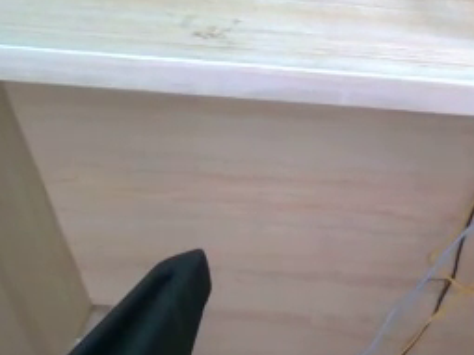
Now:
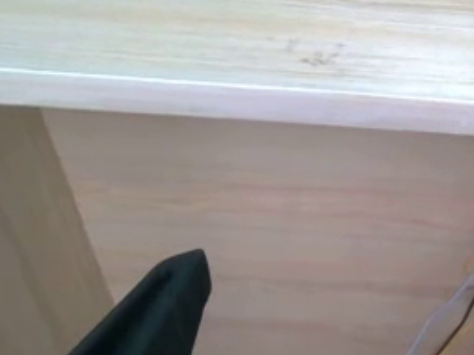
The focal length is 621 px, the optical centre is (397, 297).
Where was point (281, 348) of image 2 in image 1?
[254, 338]
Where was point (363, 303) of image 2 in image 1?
[333, 294]
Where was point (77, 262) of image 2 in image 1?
[46, 250]
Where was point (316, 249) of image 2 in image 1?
[285, 240]
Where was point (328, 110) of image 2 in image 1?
[211, 80]
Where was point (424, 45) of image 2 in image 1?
[321, 22]
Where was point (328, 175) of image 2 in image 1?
[292, 165]
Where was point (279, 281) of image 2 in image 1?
[249, 271]
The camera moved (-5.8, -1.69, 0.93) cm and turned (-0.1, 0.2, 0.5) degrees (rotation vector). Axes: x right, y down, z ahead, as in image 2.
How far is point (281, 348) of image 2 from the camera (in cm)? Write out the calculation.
Match in image 1: (254, 338)
Lens distortion: small
Without the rotation = (254, 338) rotated by (0.1, -0.2, -0.5) degrees = (252, 338)
Disparity in x = 252 − 281 = -29 px
Pixels from centre = 252 − 397 = -145 px
Depth = (focal length × move right − pixels from centre × move ahead) ÷ disparity = (621 × (-5.8) − (-145) × 0.93) ÷ (-29) = (-3601.8 − (-134.85)) ÷ (-29) = -3466.95 ÷ (-29) = 119.5 cm
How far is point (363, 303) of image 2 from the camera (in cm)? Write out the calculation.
Match in image 1: (333, 294)
Lens distortion: small
Without the rotation = (333, 294) rotated by (0.1, -0.2, -0.5) degrees = (331, 293)
Disparity in x = 331 − 363 = -32 px
Pixels from centre = 331 − 397 = -66 px
Depth = (focal length × move right − pixels from centre × move ahead) ÷ disparity = (621 × (-5.8) − (-66) × 0.93) ÷ (-32) = (-3601.8 − (-61.38)) ÷ (-32) = -3540.42 ÷ (-32) = 110.6 cm
